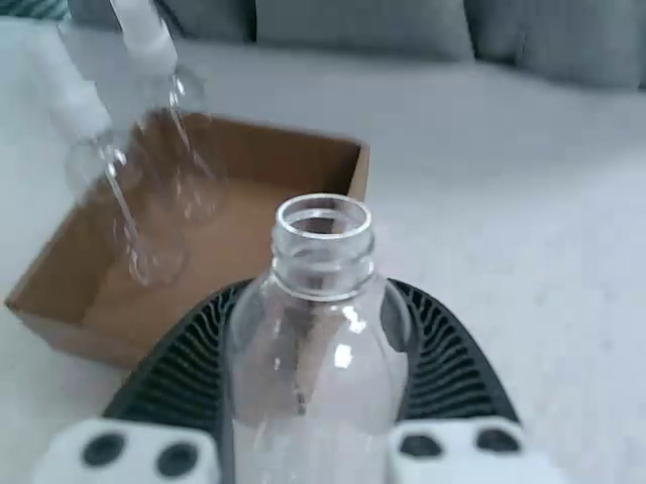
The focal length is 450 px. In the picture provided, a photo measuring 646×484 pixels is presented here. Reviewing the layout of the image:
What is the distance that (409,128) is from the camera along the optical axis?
0.42 meters

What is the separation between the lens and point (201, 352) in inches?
3.99

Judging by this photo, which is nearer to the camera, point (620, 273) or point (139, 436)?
point (139, 436)

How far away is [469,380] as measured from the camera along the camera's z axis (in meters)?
0.09

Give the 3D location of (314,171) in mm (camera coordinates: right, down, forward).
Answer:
(-14, -57, 368)

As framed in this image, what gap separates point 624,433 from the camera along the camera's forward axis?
0.25m

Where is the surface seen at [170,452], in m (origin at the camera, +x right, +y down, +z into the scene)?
(-0.026, 0.034, 0.074)

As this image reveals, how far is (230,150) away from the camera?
35.4 centimetres

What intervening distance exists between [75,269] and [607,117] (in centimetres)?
46.7

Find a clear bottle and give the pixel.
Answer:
[318,344]

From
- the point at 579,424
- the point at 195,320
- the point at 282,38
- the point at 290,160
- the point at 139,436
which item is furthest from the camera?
the point at 282,38

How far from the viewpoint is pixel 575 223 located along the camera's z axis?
343 mm

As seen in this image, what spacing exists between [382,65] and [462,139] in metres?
0.14

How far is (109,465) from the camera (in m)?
0.07

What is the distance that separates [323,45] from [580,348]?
1.298ft

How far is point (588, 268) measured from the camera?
0.32 m

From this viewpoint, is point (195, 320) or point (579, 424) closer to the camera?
point (195, 320)

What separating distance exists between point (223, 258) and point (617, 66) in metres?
0.41
